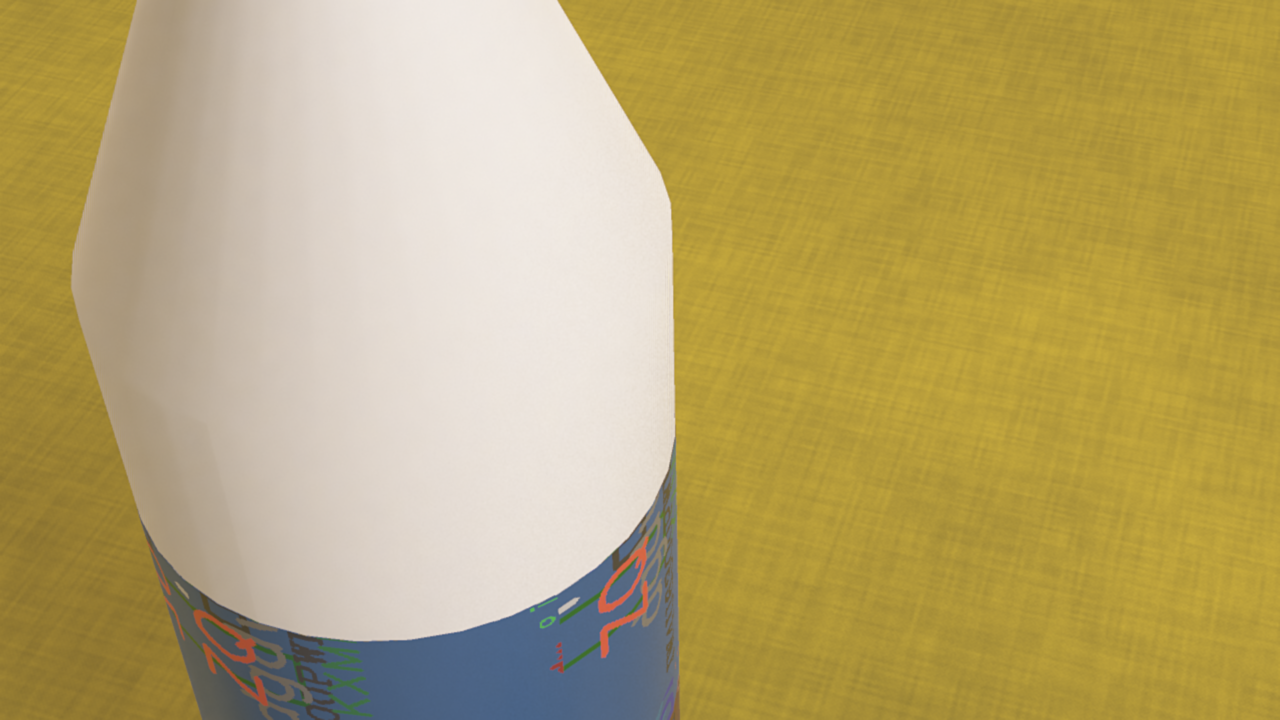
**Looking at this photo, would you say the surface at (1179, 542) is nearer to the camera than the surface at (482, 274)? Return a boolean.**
False

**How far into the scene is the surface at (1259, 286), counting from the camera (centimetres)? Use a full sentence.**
The z-distance from the camera to the surface at (1259, 286) is 50.5 centimeters.

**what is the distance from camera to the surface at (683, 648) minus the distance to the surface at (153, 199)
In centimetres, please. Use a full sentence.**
Behind the surface at (153, 199), at a greater camera distance, sits the surface at (683, 648), by 21.2 centimeters.

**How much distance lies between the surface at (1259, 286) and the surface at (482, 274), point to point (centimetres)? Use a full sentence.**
As the crow flies, the surface at (1259, 286) to the surface at (482, 274) is 35.1 centimeters.

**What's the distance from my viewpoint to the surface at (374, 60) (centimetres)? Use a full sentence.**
From the viewpoint of this photo, the surface at (374, 60) is 19.6 centimeters away.

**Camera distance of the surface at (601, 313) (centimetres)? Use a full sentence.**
Looking through the camera, the surface at (601, 313) is about 21.9 centimeters away.

